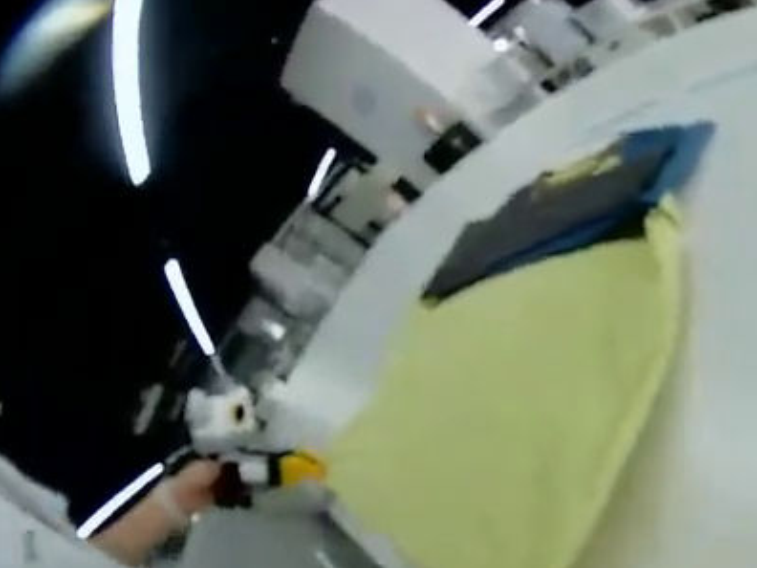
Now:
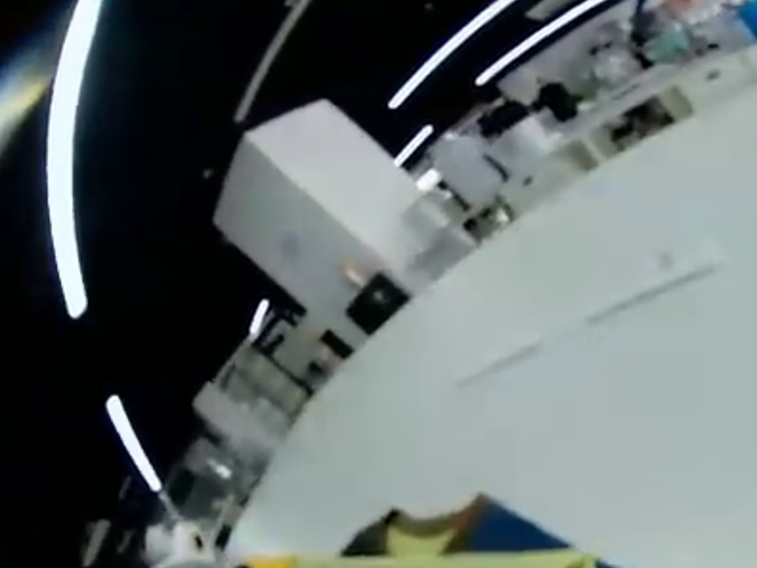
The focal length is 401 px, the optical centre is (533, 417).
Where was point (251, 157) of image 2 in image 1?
[321, 21]
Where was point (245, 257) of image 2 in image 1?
[312, 111]
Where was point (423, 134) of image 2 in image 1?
[496, 3]
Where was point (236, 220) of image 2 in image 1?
[303, 80]
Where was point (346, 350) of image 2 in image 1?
[414, 194]
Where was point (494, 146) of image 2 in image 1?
[579, 12]
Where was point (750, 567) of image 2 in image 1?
out of view
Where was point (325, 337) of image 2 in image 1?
[396, 184]
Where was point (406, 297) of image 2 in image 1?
[480, 141]
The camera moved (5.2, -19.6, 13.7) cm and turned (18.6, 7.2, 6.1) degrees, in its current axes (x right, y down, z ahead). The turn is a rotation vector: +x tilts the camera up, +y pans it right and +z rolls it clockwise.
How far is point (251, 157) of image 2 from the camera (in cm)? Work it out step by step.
Same point in image 1: (321, 21)
Lens distortion: too large to triangulate
Estimated depth: about 186.2 cm
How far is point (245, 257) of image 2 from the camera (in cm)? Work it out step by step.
Same point in image 1: (312, 111)
Lens distortion: too large to triangulate
Estimated depth: about 259.7 cm
